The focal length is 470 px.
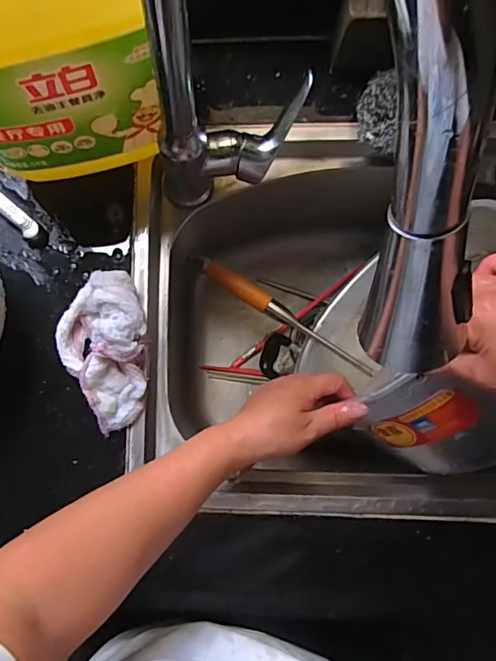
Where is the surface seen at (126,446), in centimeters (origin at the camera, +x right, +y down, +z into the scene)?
(-12.4, 11.8, 45.7)

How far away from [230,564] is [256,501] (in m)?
0.19

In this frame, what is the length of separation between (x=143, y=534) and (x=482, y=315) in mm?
279

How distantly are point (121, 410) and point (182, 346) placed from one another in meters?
0.18

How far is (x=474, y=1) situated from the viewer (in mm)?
138

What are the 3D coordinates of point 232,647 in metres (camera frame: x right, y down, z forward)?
(-0.015, 0.273, 0.385)

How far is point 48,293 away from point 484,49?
426 millimetres

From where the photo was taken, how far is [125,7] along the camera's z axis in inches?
12.54

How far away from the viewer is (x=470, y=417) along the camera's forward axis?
422 mm

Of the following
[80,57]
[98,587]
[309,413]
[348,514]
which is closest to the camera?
[98,587]

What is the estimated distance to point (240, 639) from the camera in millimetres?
390

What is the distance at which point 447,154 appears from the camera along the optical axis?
6.79 inches

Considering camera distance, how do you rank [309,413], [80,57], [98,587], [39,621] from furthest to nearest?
[309,413], [80,57], [98,587], [39,621]

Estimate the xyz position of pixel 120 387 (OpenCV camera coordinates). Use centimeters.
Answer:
(-12.9, 5.8, 45.5)

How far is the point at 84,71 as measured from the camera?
34.4 cm

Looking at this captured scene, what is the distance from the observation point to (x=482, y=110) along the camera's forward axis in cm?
16.1

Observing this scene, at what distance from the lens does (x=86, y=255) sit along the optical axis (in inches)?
18.95

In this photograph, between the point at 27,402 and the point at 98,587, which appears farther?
the point at 27,402

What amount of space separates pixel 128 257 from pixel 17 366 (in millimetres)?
162

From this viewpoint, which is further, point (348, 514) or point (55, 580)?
point (348, 514)

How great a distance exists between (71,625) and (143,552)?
6.7 centimetres

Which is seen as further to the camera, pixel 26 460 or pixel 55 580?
pixel 26 460

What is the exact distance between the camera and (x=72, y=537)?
29.8cm
